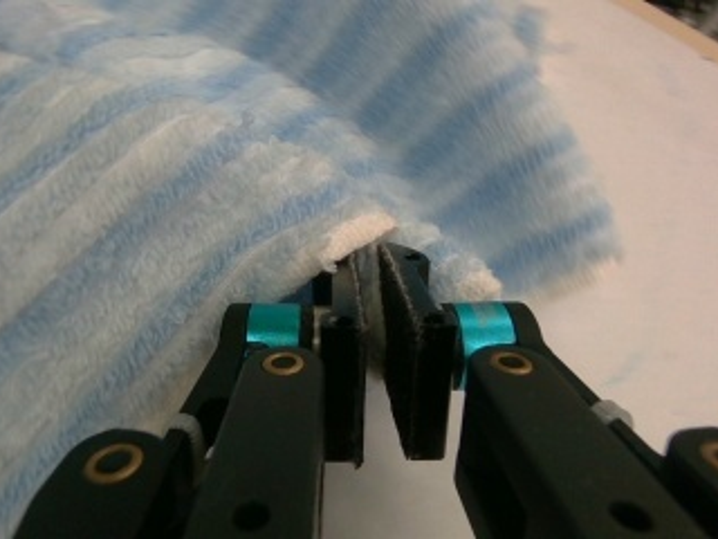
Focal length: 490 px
Question: the spot at pixel (613, 144) or the spot at pixel (470, 436) nearer to camera
Answer: spot at pixel (470, 436)

Question: Which lies at the greater depth: the spot at pixel (562, 504) or the spot at pixel (39, 434)?
Answer: spot at pixel (39, 434)

Question: What depth does the camera see the spot at pixel (654, 275) at (mm)? Leave out the unit.
Answer: 153

Question: What's the depth to the spot at pixel (59, 183) (mm)? Leave out the unit.
Answer: 92

Question: Camera-to-spot at pixel (559, 454) range (mm)? Leave out the unit.
Answer: 57

Question: Distance between the spot at pixel (559, 454) and the spot at pixel (562, 504) please
(Unit: mm) Leave out the unit.
Answer: 7

